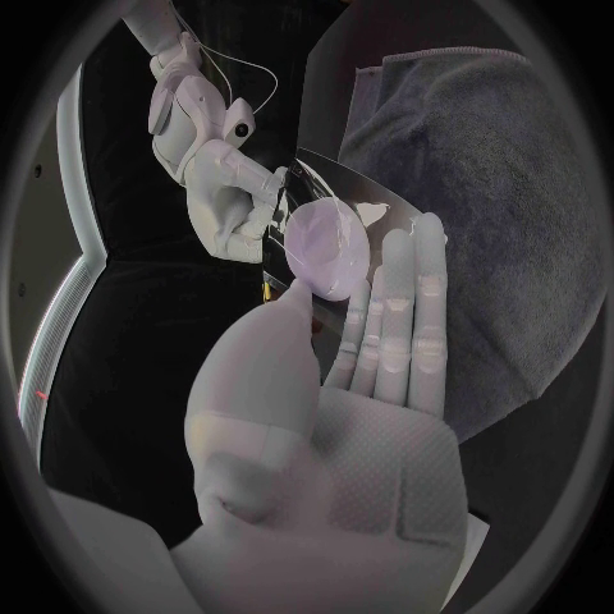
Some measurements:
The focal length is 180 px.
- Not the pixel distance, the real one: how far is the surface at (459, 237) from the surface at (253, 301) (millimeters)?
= 968
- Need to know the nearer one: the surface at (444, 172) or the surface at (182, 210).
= surface at (444, 172)
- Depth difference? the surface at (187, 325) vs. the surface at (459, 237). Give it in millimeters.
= 717
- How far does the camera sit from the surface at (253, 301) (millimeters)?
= 958
